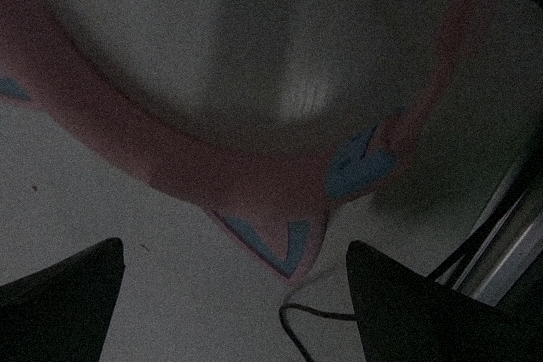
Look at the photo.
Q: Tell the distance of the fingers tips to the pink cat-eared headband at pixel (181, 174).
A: About 0.035 meters from the pink cat-eared headband at pixel (181, 174).
